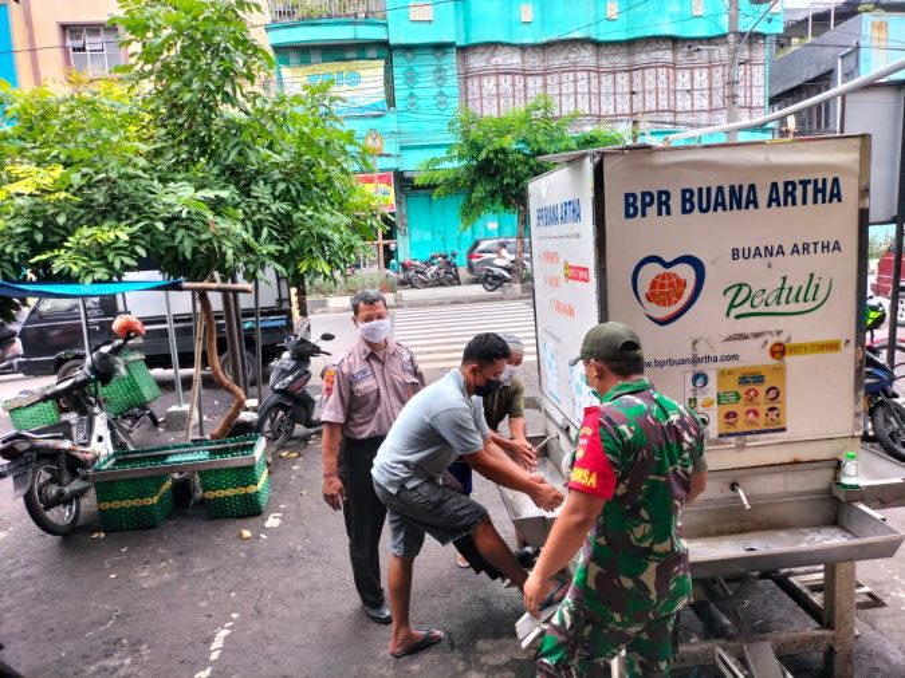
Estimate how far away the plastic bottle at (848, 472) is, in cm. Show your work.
Endpoints: (848, 451), (849, 487)
Real size ≈ 15.5 cm
Size in pixels = √((849 - 848)² + (487 - 451)²) = 36 px
Focal length ≈ 680 px
Distance = focal length · real size / size in pixels = 680 · 15.5 / 36 = 292.8 cm
